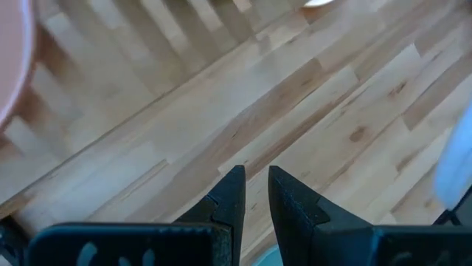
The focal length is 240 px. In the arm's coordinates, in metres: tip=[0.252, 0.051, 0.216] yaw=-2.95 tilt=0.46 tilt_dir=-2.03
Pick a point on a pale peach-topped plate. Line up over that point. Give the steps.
Pale peach-topped plate: pixel (17, 15)
Spot straight below the gripper: (197, 151)
Offset right in the picture ≈ -0.119 m
Offset up in the picture ≈ 0.084 m
Picture right, in the arm's axes = (cos(yaw), sin(yaw)) = (cos(-2.95), sin(-2.95)) = (-0.982, -0.190)
Picture up, in the arm's axes = (-sin(yaw), cos(yaw)) = (0.190, -0.982)
Move = offset right × picture right + offset up × picture up = -0.119 × (-0.982, -0.190) + 0.084 × (0.190, -0.982) = (0.133, -0.060) m
New position = tip + move = (0.252, 0.051) + (0.133, -0.060) = (0.385, -0.009) m
Distance to move = √(0.133² + (-0.060)²) = 0.146 m
Lined up before the move (within 0.02 m)? 0.146 ≥ 0.02, so no
